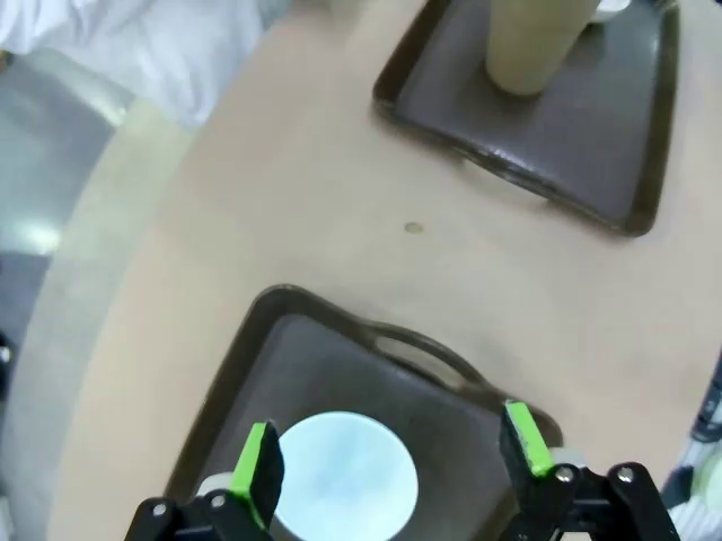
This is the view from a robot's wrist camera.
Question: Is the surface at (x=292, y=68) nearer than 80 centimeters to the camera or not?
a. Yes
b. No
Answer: a.

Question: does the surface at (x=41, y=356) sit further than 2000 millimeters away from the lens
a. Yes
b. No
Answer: b.

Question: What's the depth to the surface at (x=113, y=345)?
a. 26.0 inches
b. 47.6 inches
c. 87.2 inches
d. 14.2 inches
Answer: d.

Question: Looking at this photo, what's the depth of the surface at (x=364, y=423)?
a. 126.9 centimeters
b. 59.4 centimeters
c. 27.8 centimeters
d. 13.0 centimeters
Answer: c.

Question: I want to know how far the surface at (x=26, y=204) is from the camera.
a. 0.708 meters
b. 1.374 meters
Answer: b.

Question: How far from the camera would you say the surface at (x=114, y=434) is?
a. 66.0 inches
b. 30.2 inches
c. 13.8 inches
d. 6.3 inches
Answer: c.

